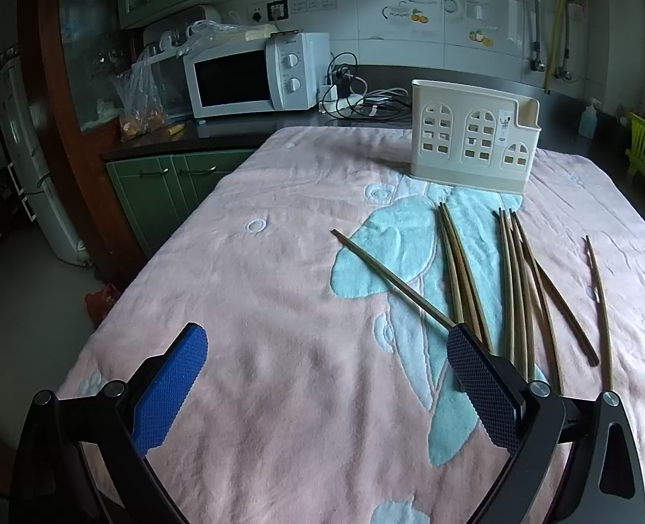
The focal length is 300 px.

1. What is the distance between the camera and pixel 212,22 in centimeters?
67 centimetres.
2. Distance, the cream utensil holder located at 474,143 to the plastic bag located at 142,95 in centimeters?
112 centimetres.
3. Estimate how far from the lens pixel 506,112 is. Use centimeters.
30 centimetres.
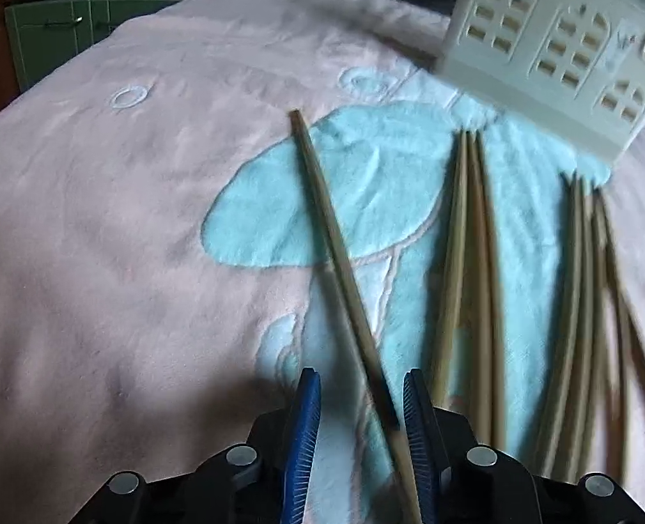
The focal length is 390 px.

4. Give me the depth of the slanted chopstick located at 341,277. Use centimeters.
16 centimetres.
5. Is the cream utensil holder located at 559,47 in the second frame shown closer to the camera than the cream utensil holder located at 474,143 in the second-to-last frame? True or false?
True.
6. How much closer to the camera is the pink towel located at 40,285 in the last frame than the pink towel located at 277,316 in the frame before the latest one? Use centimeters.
11 centimetres.
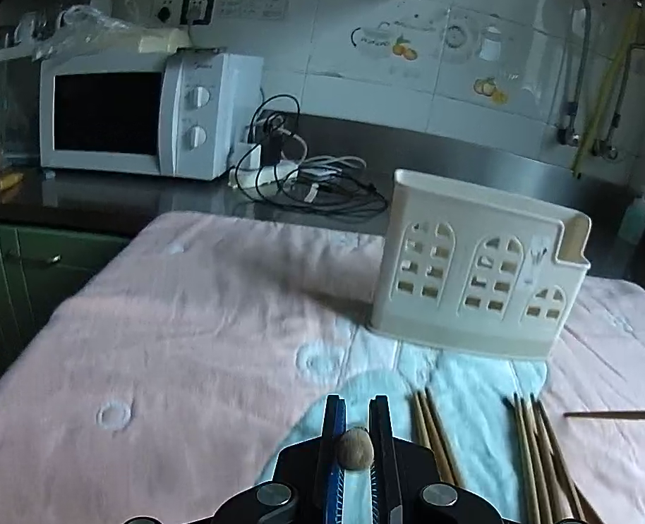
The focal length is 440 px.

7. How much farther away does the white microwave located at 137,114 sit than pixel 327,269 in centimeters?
24 centimetres.
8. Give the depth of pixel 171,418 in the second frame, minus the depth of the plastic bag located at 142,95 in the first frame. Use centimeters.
-72 centimetres.
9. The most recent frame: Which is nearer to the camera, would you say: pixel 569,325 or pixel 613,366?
Pixel 613,366.
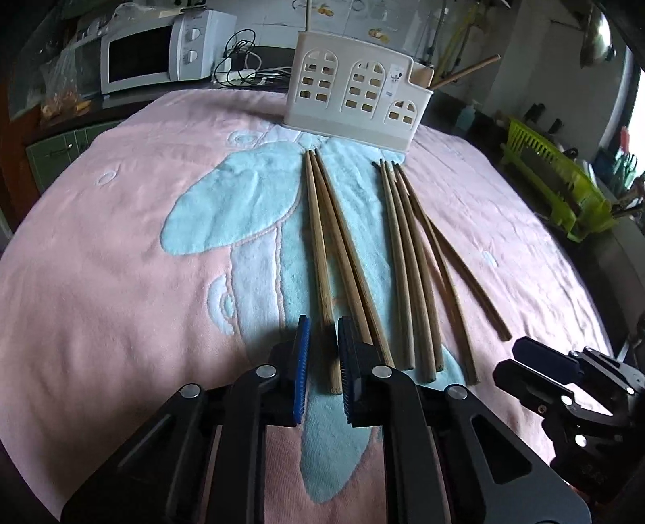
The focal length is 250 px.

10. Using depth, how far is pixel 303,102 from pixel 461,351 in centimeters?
32 centimetres.
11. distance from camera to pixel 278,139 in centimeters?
27 centimetres.
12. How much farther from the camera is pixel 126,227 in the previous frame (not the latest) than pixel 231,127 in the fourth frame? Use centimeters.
38 centimetres.
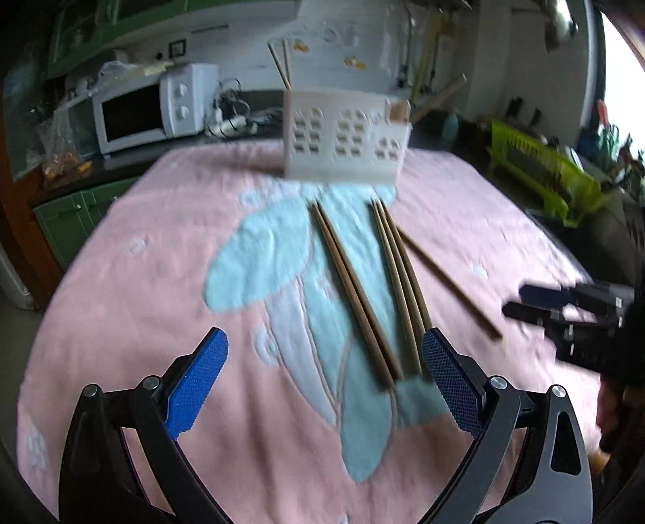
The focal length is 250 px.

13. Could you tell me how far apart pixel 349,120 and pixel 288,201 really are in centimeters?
14 centimetres.
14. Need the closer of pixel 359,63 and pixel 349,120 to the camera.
Pixel 349,120.
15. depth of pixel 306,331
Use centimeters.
18 centimetres.
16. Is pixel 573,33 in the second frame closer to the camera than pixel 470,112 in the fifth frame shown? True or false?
True.
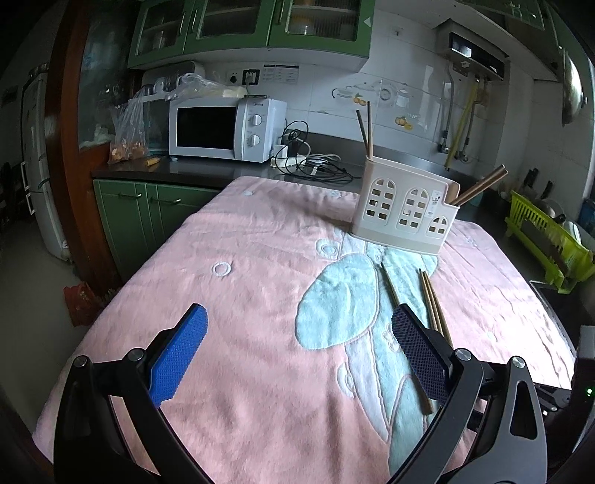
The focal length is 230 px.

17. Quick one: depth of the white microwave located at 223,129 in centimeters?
74 centimetres.
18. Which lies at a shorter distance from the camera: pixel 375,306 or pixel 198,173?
Pixel 375,306.
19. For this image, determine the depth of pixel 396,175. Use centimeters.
34 centimetres.
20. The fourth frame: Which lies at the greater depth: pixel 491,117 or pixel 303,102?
Pixel 491,117.
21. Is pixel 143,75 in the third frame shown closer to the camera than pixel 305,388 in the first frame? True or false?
False.
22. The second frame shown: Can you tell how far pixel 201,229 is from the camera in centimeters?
16 centimetres.
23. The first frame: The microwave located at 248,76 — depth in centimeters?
75 centimetres.
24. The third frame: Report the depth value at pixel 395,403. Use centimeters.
31 centimetres.
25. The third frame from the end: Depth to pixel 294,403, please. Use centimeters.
7 centimetres.
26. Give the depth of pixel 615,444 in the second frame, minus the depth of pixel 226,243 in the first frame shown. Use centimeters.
-20 centimetres.
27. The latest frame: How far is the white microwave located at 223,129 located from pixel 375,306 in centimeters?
77 centimetres.
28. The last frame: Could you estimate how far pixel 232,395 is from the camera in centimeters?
15 centimetres.
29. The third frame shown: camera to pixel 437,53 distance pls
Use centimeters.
99 centimetres.
